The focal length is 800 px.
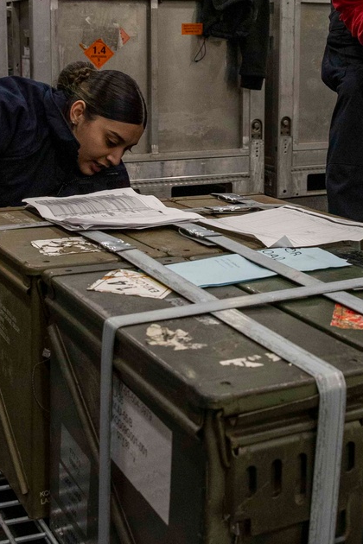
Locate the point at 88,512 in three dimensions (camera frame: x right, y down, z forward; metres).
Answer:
(-0.13, 0.35, 1.26)

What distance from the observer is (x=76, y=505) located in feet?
4.34

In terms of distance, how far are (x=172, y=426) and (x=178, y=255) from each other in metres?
0.53

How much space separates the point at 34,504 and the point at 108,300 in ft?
1.62

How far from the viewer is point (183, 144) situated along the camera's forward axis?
4.92 meters

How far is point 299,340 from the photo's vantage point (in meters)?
1.05

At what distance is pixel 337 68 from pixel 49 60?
93.3 inches

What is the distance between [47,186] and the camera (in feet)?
7.57

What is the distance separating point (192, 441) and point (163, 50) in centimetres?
408

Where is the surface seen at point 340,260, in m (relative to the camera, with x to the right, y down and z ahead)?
(0.28, -0.02, 1.41)

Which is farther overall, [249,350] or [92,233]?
[92,233]

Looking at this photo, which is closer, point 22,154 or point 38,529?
point 38,529

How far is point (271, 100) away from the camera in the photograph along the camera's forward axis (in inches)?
205

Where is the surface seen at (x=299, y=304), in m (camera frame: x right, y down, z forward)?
(0.17, 0.05, 1.19)

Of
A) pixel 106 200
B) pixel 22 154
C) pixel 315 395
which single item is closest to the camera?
pixel 315 395

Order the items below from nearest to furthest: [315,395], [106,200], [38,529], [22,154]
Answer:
[315,395]
[38,529]
[106,200]
[22,154]

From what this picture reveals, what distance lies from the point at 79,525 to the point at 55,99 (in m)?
1.35

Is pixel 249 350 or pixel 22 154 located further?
pixel 22 154

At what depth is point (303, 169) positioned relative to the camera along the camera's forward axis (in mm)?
5346

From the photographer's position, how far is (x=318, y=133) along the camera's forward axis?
5362 millimetres

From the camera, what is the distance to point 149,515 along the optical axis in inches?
41.8

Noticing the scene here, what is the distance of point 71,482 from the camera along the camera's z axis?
1.34m

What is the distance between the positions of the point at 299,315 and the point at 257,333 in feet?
0.40
